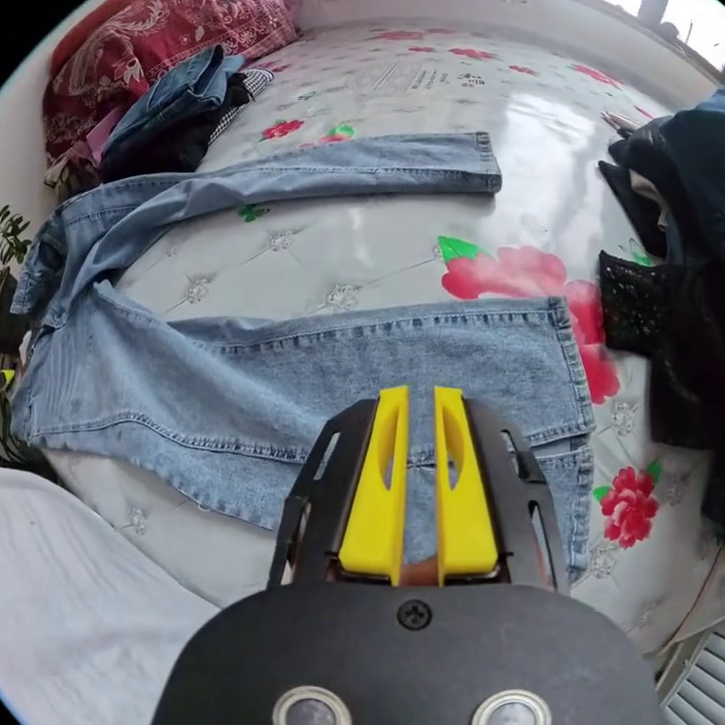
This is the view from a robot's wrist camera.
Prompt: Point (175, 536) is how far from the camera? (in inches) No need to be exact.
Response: 10 inches

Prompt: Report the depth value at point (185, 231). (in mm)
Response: 411 millimeters

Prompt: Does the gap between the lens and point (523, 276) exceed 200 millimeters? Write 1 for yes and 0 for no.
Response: 1

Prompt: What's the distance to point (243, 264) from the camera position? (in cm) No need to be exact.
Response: 35 centimeters

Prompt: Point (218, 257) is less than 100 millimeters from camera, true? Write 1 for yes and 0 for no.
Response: 0

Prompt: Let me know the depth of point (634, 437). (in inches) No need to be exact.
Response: 8 inches

